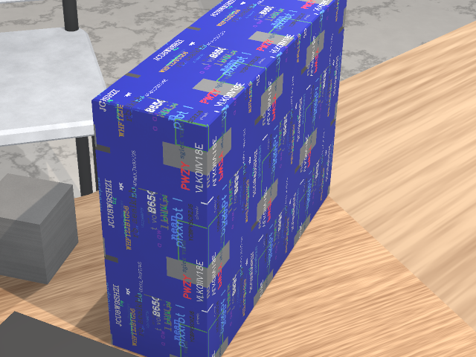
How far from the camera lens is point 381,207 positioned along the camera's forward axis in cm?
62.3

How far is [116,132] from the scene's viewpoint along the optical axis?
16.22 inches

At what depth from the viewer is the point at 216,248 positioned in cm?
43.6

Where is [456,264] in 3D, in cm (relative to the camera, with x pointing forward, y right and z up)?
(56.7, 14.5, -5.7)

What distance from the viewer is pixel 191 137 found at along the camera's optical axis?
1.293 ft

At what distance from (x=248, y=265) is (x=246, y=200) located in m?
0.050

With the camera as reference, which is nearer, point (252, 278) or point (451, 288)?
point (252, 278)

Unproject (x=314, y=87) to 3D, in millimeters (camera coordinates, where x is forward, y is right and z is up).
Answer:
(530, 47, 56)

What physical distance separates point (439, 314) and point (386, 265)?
0.175ft

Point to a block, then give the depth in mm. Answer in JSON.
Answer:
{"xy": [36, 227], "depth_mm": 515}

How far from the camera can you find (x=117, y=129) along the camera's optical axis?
1.348 ft

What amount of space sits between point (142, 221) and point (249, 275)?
0.092 meters

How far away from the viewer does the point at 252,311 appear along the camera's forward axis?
521 millimetres

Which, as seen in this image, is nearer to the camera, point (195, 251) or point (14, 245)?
point (195, 251)

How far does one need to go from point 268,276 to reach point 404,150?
0.212 metres

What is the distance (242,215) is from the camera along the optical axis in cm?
46.3

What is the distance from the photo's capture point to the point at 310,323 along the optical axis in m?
0.513

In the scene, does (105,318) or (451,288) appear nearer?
(105,318)
